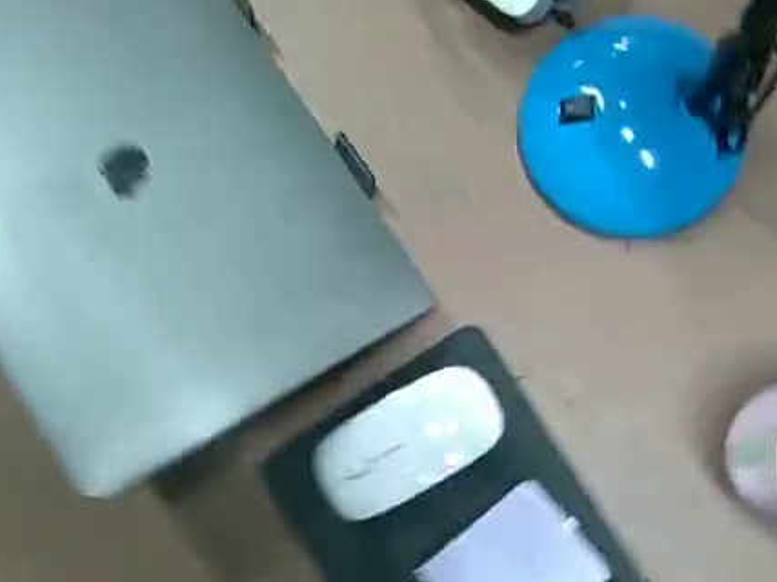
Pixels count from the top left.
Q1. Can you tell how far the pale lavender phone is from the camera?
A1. 40.0 centimetres

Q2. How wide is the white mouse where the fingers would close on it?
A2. 5.6 centimetres

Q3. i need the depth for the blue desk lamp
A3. 41.7 centimetres

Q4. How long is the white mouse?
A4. 11.2 centimetres

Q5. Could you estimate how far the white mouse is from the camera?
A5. 39.3 centimetres

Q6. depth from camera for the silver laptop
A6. 37.2 centimetres

